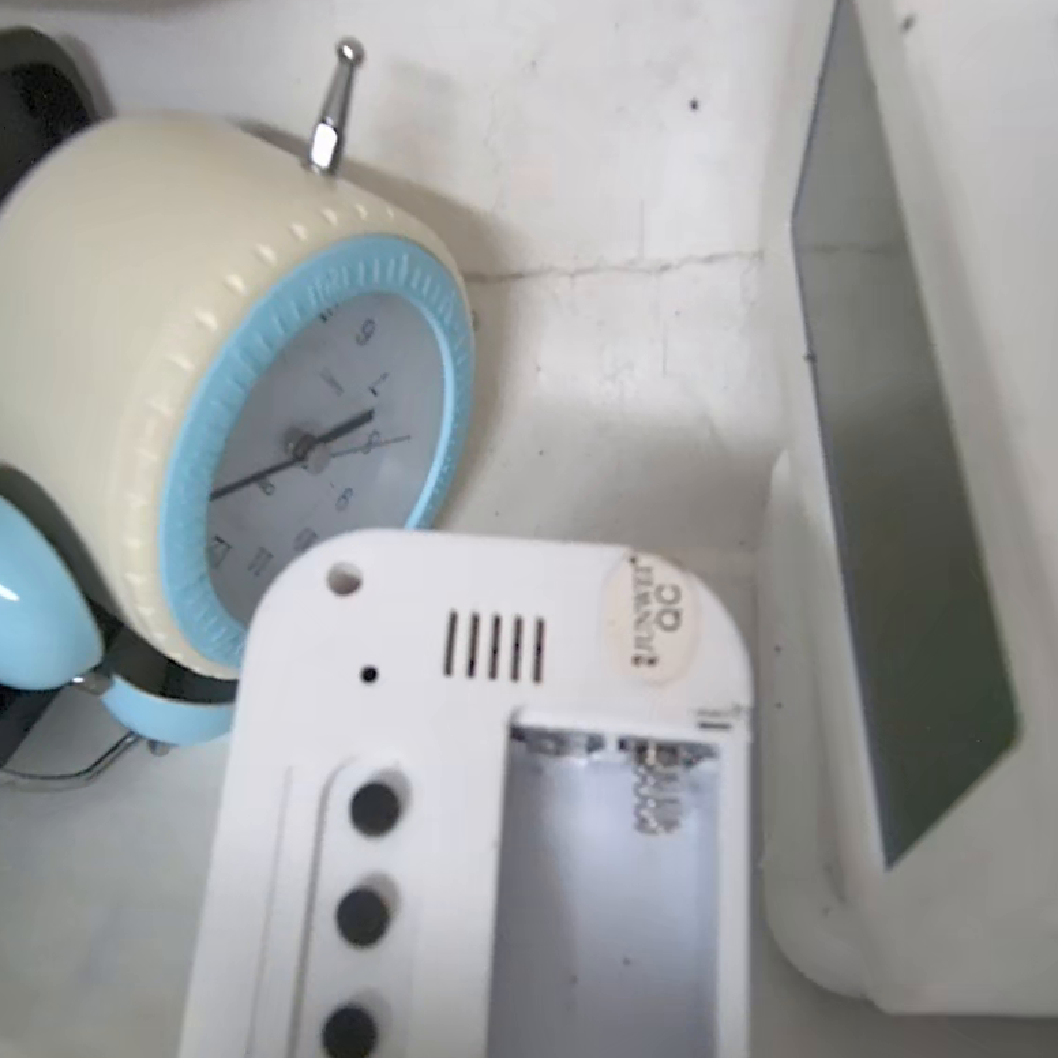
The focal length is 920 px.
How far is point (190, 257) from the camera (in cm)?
13.2
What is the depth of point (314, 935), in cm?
8.8
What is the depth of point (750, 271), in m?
0.182
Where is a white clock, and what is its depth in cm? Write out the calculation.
Position in the image: (476, 941)
Endpoints: (188, 985), (749, 985)
Apparent size = 749 - 188 = 561 px
Actual size ≈ 5.3 cm
Distance = focal length * actual size / apparent size = 920 * 5.3 / 561 = 8.7 cm
